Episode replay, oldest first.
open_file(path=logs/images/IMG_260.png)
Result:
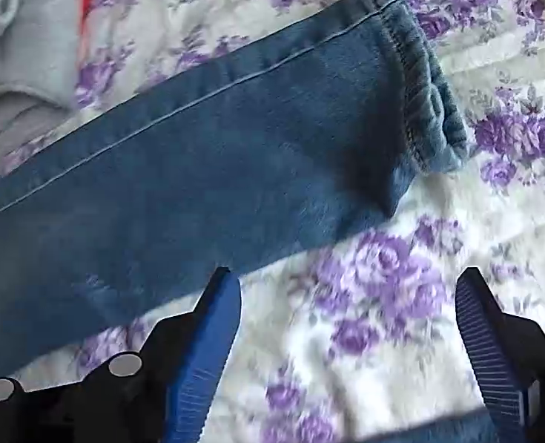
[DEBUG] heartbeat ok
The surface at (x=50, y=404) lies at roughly 7.9 centimetres from the camera.
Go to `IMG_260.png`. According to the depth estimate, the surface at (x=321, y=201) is 20.6 centimetres from the camera.
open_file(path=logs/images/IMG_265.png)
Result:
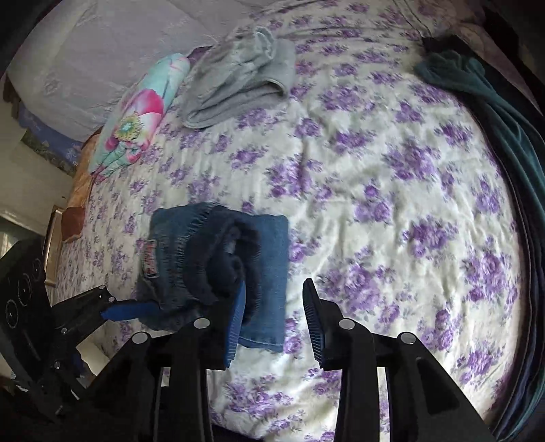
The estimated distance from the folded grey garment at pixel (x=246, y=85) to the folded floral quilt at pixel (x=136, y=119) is 35.7 centimetres.
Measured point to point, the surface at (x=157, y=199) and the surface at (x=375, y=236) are 41.3 centimetres apart.
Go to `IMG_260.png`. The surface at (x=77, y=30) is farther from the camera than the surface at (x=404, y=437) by 10.4 centimetres.
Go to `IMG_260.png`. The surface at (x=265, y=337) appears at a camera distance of 20.6 centimetres.
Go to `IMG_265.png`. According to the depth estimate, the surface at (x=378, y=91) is 26.4 centimetres from the camera.
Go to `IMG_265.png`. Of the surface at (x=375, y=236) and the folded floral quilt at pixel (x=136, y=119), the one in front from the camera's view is the surface at (x=375, y=236).
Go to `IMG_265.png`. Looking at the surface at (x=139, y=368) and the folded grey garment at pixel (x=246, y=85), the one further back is the folded grey garment at pixel (x=246, y=85).
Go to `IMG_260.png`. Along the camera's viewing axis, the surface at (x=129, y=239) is 23.2 centimetres out.
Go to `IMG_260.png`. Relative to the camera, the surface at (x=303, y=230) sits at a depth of 20.7 centimetres.
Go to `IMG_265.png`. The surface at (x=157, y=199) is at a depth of 39.5 centimetres.
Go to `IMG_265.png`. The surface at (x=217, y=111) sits 35.4 centimetres from the camera.
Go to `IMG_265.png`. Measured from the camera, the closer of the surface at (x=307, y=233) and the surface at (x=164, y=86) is the surface at (x=307, y=233).
